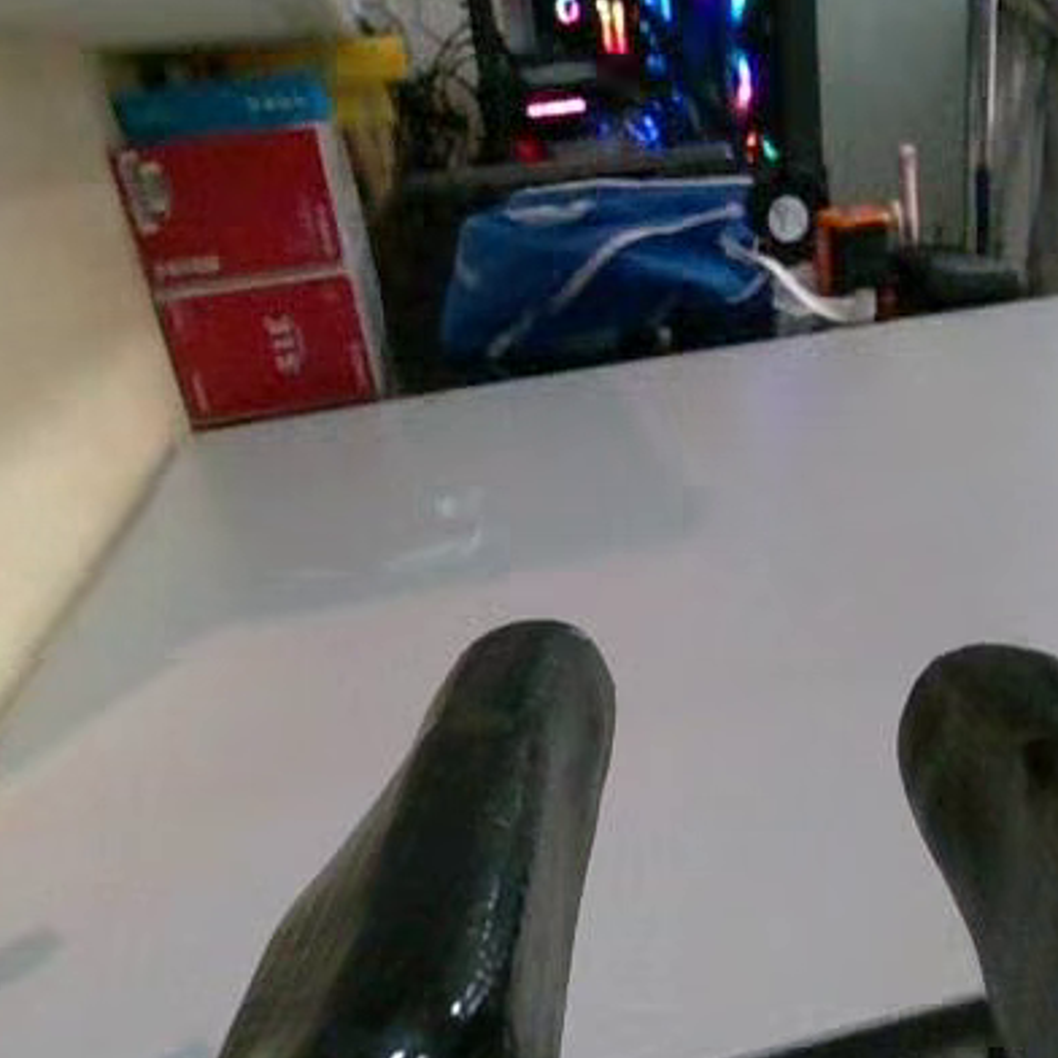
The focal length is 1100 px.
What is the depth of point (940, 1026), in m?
0.264
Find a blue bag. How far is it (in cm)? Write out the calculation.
Position in the image: (570, 265)
Endpoints: (450, 286), (753, 248)
Size in pixels = √((753 − 450)² + (286 − 248)²) = 305 px
Real size ≈ 26.4 cm
Distance from the camera = focal length × real size / size in pixels = 1100 × 26.4 / 305 = 95.2 cm
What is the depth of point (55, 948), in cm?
31.3
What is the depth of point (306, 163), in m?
0.816
